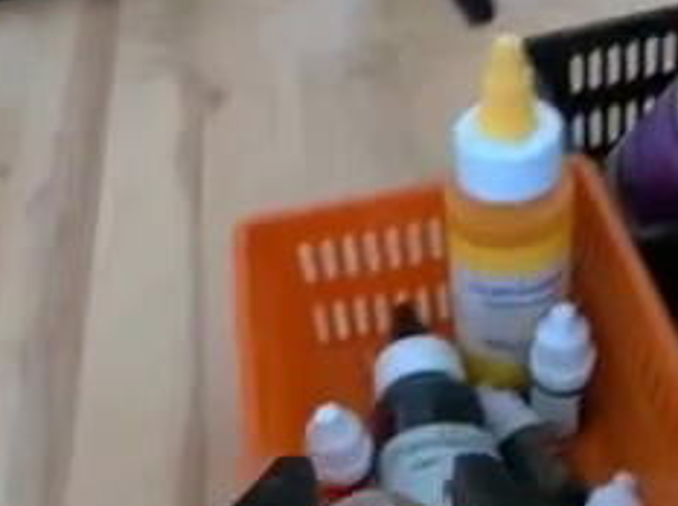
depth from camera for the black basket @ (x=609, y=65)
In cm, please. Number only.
34.3
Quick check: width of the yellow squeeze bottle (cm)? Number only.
3.3
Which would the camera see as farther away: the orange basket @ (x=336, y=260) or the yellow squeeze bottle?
orange basket
